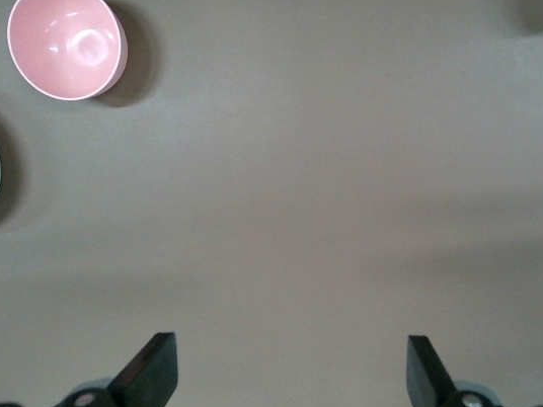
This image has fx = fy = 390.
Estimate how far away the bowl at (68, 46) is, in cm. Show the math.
True span ≈ 13.6 cm
Edges: (26, 80), (104, 2)
Apparent span = √((104 - 26)² + (80 - 2)²) = 110 px
Depth = focal length · true span / apparent span = 390 · 13.6 / 110 = 48.2 cm
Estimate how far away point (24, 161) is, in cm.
53.9
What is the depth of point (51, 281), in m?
0.57
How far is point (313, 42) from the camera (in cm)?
49.8
